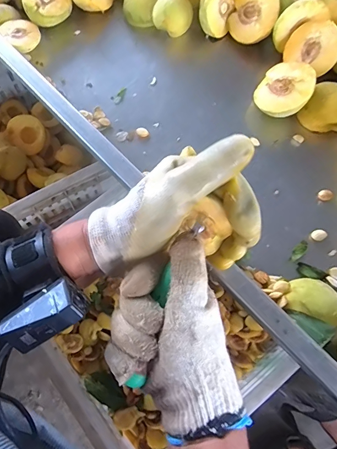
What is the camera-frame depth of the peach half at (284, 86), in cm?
42.8
